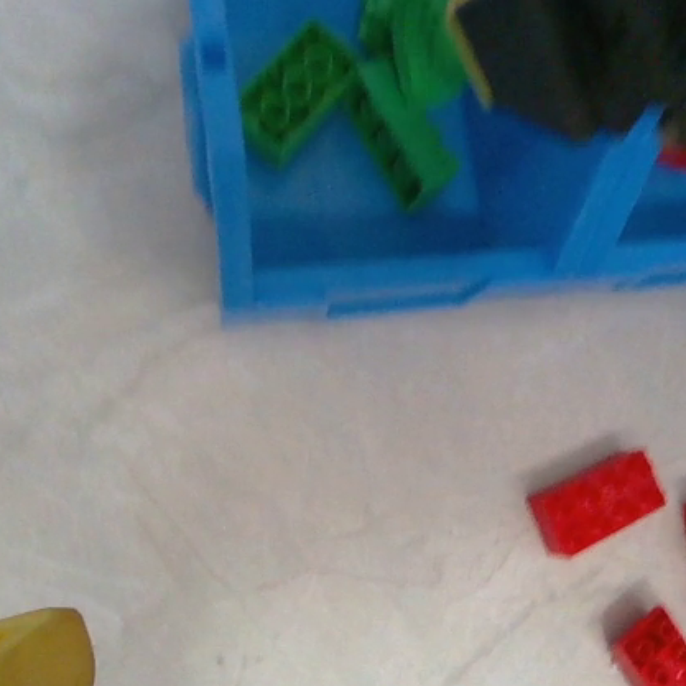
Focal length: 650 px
Is the separation between the green lego at pixel (x=397, y=132) and the tool tip below 20 centimetres? Answer: no
Before grasping the blue bin at pixel (x=540, y=213), what lateral and vertical alignment move is needed in centimeters? Roughly is fine. Answer: right by 7 / up by 2
To get my fingers lined up with the green brick at pixel (x=292, y=97), which way and how far do I move sideways in centimeters? Roughly is fine. Answer: left by 4
How far must you still advance to be level with the green brick at pixel (x=292, y=97) in centimeters? Roughly is fine. Answer: 25
What's the camera depth reading for the red lego at pixel (x=599, y=502) in centimeters? Roughly is fine. Answer: 32
